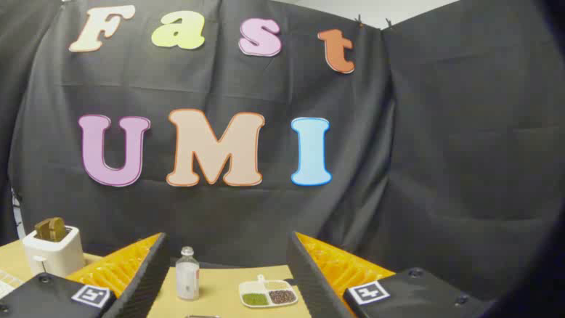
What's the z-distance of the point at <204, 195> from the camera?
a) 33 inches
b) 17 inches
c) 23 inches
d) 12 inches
a) 33 inches
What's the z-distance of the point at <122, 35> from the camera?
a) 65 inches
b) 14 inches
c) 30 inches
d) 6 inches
c) 30 inches
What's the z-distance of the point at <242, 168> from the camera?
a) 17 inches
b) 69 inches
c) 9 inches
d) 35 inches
d) 35 inches
